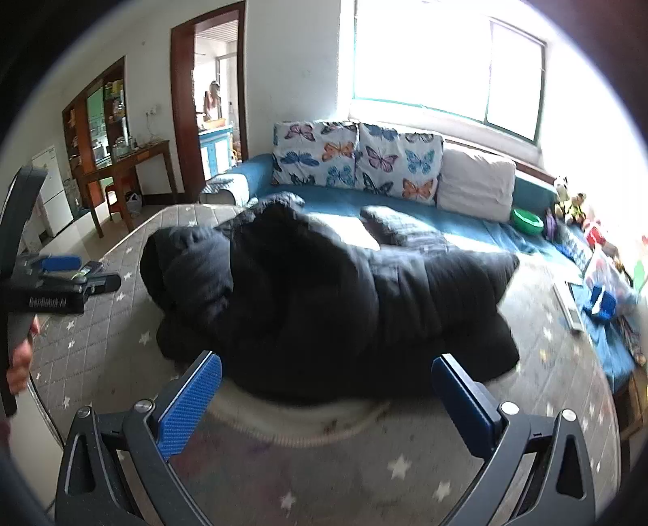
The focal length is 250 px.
the point at (431, 194) or the point at (453, 270) nearer to camera -> The point at (453, 270)
How far away from the viewer does the round cream mat located at (300, 421) sit? A rough figure will do. -> Roughly 8 inches
What's the z-distance of the point at (382, 74) from the camera? A rough figure will do. -> Roughly 62 inches
Give me the range from the camera to the point at (378, 162). A rough figure will do. -> Roughly 58 inches
Q: distance between the point at (453, 270) and the round cream mat located at (300, 421)? A rough figure will do. -> Roughly 8 inches
Depth to the point at (361, 457), please. A rough figure will do. -> Roughly 7 inches
Say the depth of the point at (147, 392). A rough figure will do. -> Roughly 8 inches
